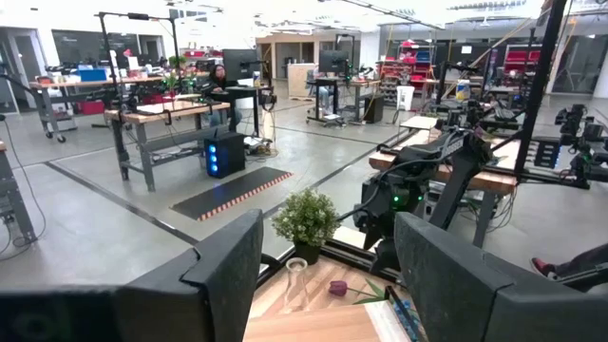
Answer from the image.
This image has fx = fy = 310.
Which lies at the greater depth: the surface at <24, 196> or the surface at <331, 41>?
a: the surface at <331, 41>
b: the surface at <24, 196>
a
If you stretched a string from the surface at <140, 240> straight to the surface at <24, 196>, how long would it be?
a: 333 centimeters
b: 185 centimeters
b
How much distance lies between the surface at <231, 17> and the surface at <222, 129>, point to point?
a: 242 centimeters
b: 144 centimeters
a
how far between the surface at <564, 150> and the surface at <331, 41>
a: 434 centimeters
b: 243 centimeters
a
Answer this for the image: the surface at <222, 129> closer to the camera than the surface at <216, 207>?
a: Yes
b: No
b
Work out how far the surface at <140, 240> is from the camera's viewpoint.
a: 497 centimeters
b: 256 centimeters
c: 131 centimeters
b
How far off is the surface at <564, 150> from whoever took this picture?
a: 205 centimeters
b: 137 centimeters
a
